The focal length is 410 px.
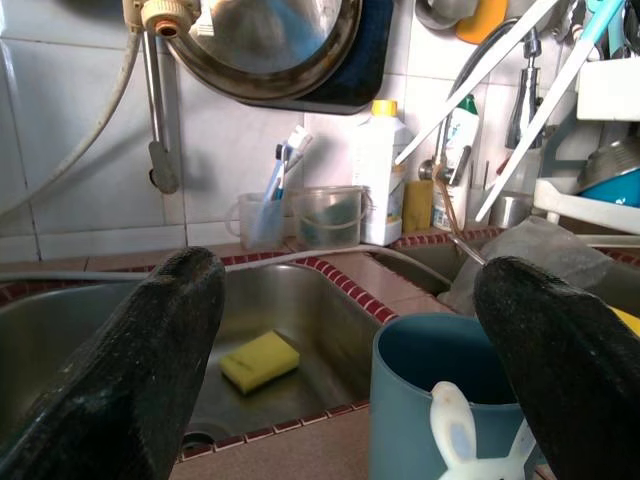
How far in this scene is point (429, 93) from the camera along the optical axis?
2.336ft

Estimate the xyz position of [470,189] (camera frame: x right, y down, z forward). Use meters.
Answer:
(0.271, -0.091, 0.736)

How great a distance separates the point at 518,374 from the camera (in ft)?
0.27

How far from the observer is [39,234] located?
1.700ft

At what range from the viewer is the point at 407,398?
16.9cm

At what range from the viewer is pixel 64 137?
0.50 metres

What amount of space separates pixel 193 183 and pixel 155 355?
0.55 meters

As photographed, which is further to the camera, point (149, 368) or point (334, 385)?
point (334, 385)

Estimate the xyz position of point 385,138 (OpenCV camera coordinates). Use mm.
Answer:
(93, -149, 595)

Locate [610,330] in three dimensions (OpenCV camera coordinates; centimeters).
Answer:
(4.7, 1.5, 6.6)

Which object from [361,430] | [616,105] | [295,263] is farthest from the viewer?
[616,105]

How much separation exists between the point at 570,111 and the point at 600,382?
923mm

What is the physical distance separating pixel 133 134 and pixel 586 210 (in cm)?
73.5

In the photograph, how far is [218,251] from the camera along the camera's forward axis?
0.59 meters

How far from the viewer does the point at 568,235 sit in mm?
642

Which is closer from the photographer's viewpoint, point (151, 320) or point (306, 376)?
point (151, 320)

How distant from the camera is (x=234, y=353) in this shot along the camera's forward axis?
556mm

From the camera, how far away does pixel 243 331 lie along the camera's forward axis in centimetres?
58.2

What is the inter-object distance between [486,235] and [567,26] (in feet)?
1.37

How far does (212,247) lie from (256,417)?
9.92 inches

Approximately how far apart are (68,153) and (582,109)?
2.665 feet

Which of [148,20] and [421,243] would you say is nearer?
[148,20]

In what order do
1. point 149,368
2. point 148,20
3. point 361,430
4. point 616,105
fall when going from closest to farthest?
point 149,368, point 361,430, point 148,20, point 616,105
